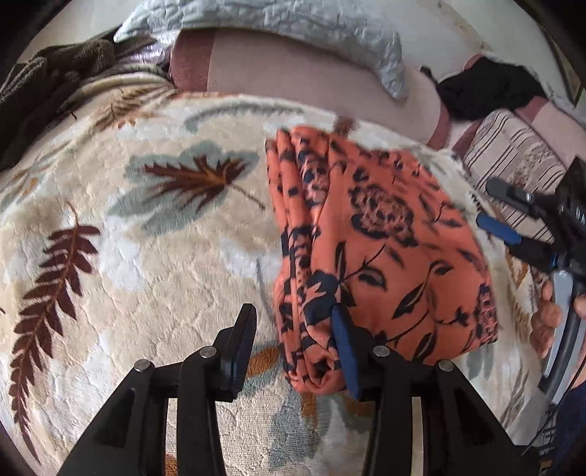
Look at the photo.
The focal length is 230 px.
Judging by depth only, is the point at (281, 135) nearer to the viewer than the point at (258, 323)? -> No
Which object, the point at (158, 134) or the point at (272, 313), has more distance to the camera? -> The point at (158, 134) is the more distant one.
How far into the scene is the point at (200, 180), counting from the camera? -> 19.8 cm from the camera.
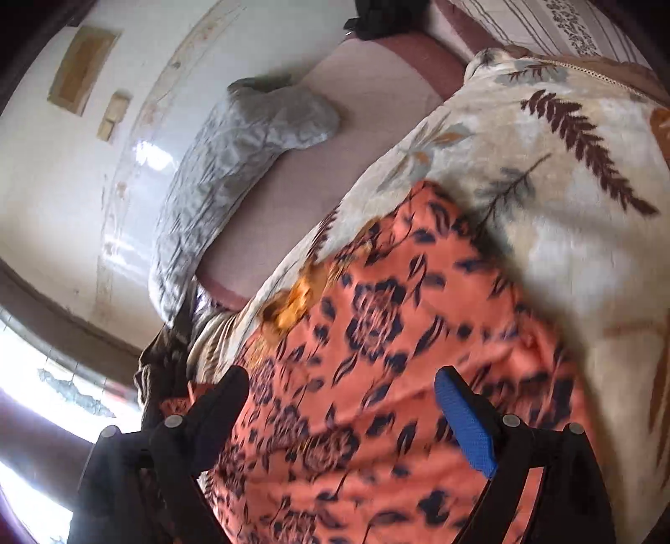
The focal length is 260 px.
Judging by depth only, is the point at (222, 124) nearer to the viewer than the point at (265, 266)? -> Yes
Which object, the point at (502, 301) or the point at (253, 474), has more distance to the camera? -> The point at (253, 474) is the more distant one.
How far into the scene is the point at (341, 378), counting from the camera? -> 22.1 cm from the camera.
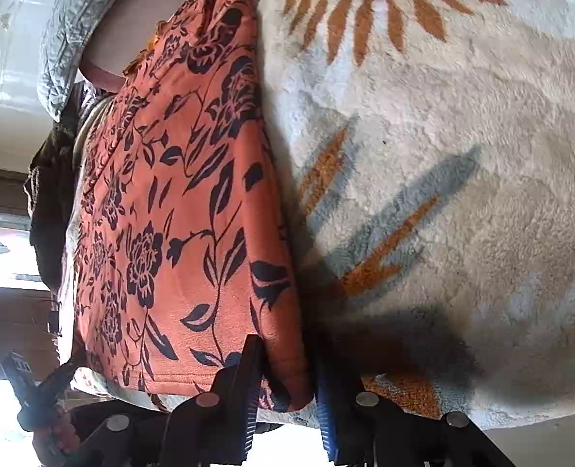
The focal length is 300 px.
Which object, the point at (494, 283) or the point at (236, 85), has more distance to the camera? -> The point at (236, 85) is the more distant one.
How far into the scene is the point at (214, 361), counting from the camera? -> 15.4 cm from the camera.
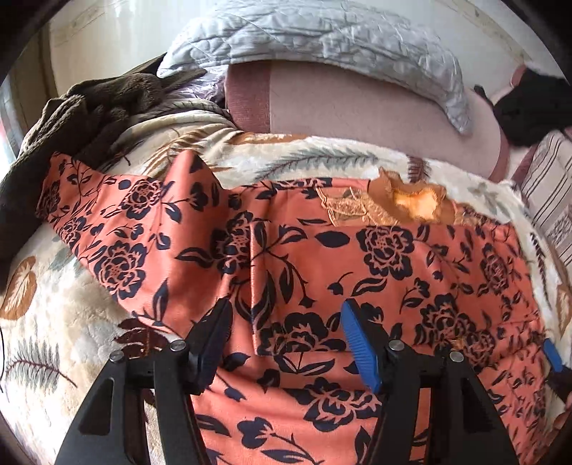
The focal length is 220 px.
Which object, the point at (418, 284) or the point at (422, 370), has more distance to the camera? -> The point at (418, 284) is the more distant one.
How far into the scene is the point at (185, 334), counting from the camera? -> 13.9 cm from the camera.
